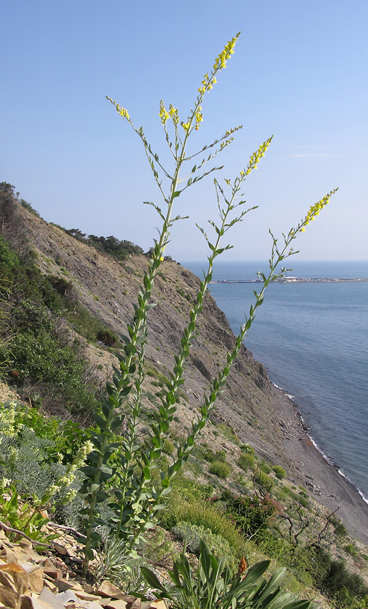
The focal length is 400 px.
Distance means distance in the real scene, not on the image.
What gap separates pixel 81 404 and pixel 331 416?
114 feet

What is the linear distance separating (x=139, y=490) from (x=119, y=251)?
34.9 meters

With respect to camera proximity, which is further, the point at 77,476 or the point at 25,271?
the point at 25,271

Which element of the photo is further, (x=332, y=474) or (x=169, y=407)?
(x=332, y=474)

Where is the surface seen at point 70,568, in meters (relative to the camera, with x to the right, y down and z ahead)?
(-0.70, 1.64, 2.46)

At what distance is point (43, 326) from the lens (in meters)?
9.73

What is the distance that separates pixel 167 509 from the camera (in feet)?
15.1

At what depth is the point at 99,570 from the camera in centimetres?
243

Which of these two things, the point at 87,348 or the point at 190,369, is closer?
the point at 87,348

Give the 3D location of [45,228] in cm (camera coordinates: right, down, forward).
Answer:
(-947, -518, 2714)

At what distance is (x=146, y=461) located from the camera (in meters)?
2.36

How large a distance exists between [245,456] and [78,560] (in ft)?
55.7

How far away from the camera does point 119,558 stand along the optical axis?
2.38 meters

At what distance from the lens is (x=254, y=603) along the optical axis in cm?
232

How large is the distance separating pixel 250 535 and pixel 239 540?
5.59ft

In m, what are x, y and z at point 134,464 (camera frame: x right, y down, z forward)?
(-0.33, 1.08, 2.66)

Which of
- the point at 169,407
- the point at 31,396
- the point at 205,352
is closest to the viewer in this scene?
the point at 169,407

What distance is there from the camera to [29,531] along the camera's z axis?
2.35 m

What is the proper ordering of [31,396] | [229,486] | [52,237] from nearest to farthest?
[31,396], [229,486], [52,237]

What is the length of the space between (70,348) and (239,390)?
27300 mm

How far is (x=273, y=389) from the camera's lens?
41.9 m

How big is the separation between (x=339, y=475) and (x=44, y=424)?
2916cm

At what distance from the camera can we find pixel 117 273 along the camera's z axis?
3181 cm
